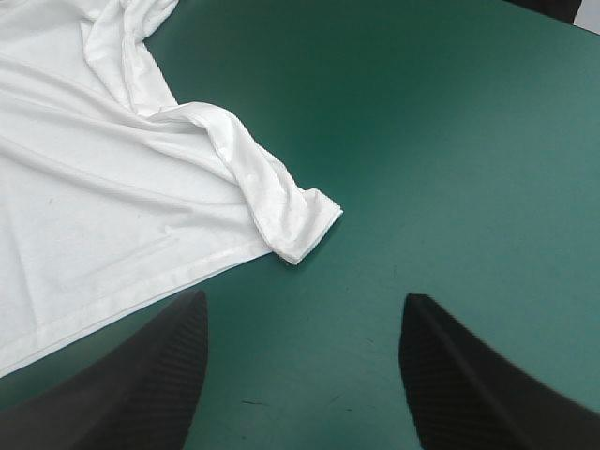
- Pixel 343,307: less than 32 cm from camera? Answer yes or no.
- No
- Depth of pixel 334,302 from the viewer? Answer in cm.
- 40.4 cm
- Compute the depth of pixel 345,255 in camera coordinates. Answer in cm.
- 42.2 cm
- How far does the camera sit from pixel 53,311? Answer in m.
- 0.415 m
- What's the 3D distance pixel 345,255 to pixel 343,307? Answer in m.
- 0.047 m
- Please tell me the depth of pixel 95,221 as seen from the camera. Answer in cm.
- 45.4 cm
